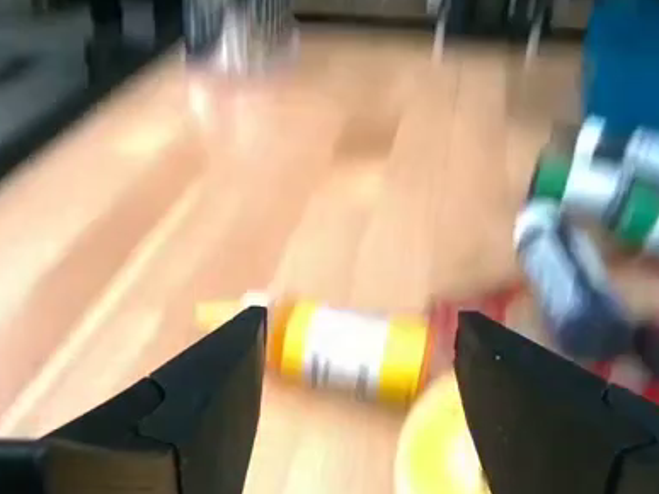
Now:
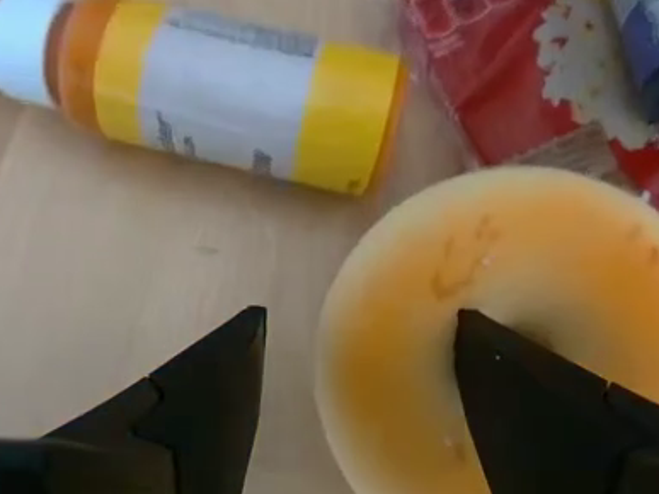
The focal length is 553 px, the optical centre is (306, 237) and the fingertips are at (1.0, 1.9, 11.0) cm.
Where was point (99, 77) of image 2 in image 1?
[285, 344]
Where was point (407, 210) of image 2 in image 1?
[433, 388]
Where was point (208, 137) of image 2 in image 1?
[336, 369]
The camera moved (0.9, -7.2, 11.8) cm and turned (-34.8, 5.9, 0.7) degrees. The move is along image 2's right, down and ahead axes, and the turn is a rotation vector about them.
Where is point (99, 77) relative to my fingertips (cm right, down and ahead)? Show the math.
Same point in image 1: (285, 344)
Lens distortion: small
Corrected for the turn = (285, 344) rotated by (34.8, -5.9, -0.7) degrees = (221, -8)
Parallax in x = 221 - 99 = 122 px
Pixels from centre = 221 - 306 = -85 px
Depth = (focal length * move right - pixels from centre * move ahead) / parallax = (553 * 0.9 - (-85) * 11.8) / 122 = (497.7 - (-1003)) / 122 = 1500.7 / 122 = 12.3 cm
Right of the camera = (x - centre x) * depth / focal length = (99 - 306) * 12.3 / 553 = -4.6 cm
Down from the camera = (y - centre y) * depth / focal length = (77 - 237) * 12.3 / 553 = -3.6 cm
Offset = (right, down, depth) - fingertips = (-4.6, -3.6, 12.3) - (1.0, 1.9, 11.0) = (-5.6, -5.5, 1.3) cm
Between the fingers? no
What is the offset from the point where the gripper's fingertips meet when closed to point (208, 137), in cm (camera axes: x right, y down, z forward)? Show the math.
Same point in image 1: (336, 369)
Lens distortion: small
Corrected for the turn = (336, 369) rotated by (34.8, -5.9, -0.7) degrees = (277, 20)
Parallax in y = 20 - 137 = -117 px
Pixels from centre = 20 - 237 = -217 px
Depth = (focal length * move down - pixels from centre * move ahead) / parallax = (553 * (-7.2) - (-217) * 11.8) / (-117) = (-3981.6 - (-2560.6)) / (-117) = -1421 / (-117) = 12.1 cm
Right of the camera = (x - centre x) * depth / focal length = (208 - 306) * 12.1 / 553 = -2.1 cm
Down from the camera = (y - centre y) * depth / focal length = (137 - 237) * 12.1 / 553 = -2.2 cm
Offset = (right, down, depth) - fingertips = (-2.1, -2.2, 12.1) - (1.0, 1.9, 11.0) = (-3.1, -4.1, 1.1) cm
Between the fingers? no
